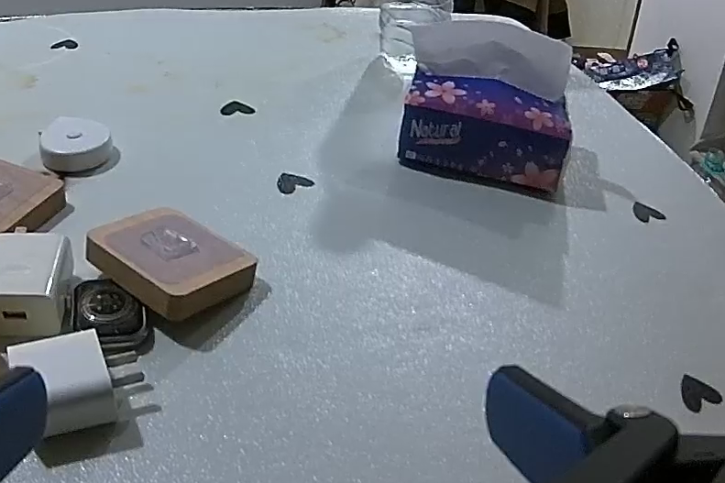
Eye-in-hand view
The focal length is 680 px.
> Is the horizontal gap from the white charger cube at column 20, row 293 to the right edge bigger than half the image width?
yes
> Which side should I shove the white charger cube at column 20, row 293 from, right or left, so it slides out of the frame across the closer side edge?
right
